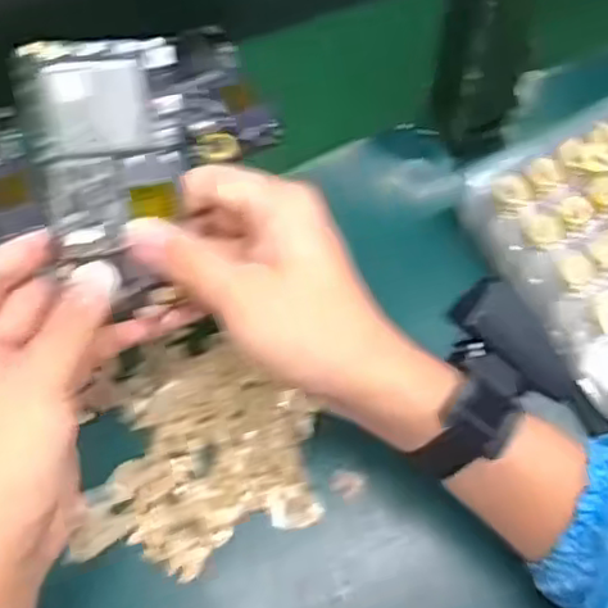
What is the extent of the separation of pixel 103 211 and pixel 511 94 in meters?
0.259

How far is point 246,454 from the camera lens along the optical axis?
0.464 meters

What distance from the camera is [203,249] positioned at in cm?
36.5

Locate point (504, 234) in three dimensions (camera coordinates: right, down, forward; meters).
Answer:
(0.124, -0.043, 0.472)

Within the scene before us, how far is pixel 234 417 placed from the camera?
0.473 meters

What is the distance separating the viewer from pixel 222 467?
462mm

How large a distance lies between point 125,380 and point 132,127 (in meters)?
0.174

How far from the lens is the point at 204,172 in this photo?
1.284 feet

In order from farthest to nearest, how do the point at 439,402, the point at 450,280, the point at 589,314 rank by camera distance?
the point at 450,280
the point at 589,314
the point at 439,402

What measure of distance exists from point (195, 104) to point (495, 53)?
9.08 inches

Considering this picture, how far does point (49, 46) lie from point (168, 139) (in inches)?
2.59

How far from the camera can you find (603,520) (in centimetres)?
34.4

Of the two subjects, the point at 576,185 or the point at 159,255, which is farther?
the point at 576,185

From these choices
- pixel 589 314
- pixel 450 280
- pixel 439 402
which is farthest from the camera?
pixel 450 280

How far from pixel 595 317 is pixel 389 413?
0.155m

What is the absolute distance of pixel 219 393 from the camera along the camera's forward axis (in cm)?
47.8

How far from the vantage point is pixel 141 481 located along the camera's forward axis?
459 mm

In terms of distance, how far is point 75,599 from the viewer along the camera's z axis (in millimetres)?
431

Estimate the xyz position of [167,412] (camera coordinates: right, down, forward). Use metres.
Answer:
(-0.080, 0.064, 0.475)

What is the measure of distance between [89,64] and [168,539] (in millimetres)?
253

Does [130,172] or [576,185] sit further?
[576,185]

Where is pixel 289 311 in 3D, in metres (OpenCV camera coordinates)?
(-0.006, 0.003, 0.361)

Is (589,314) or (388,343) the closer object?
(388,343)
